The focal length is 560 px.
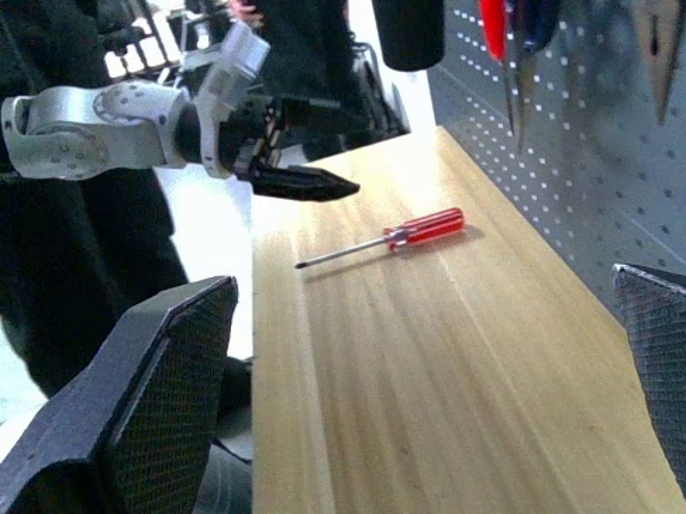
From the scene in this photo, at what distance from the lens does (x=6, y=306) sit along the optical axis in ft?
2.701

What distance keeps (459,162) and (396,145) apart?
12.9 cm

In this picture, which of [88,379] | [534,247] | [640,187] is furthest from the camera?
[534,247]

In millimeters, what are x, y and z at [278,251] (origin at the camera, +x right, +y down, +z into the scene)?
(-73, -7, 636)

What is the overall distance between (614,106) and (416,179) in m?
0.374

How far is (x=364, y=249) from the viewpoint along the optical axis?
1.926 ft

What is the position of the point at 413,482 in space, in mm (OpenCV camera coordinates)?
(45, 142, 351)

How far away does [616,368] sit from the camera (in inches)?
14.69

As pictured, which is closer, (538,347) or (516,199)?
(538,347)

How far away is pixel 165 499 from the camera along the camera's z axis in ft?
0.237

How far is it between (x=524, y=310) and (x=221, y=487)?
29.7 cm

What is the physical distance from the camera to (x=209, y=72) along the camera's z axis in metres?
0.394

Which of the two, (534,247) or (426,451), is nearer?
(426,451)

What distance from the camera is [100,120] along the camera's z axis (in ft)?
1.343

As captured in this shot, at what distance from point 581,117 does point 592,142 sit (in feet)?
0.063

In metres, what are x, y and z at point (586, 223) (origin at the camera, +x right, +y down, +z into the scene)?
(0.185, -0.026, 0.414)

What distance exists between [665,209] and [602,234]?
0.301ft

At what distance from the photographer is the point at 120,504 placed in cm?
6.3

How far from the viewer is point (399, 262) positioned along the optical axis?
0.552 metres

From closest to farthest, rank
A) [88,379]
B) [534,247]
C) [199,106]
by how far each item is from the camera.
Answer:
[88,379] → [199,106] → [534,247]

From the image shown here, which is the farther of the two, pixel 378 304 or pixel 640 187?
pixel 378 304

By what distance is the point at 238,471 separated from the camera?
0.510 meters

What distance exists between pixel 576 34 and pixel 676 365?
31.2 cm
